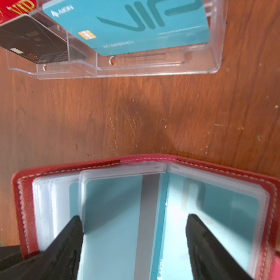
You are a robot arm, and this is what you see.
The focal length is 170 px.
Which side would I find the credit cards at pixel column 112, row 216 on relative to my fingers, left or right?
Left.

Estimate depth: the credit cards at pixel column 112, row 216. (in centimetres)
9.6 cm.

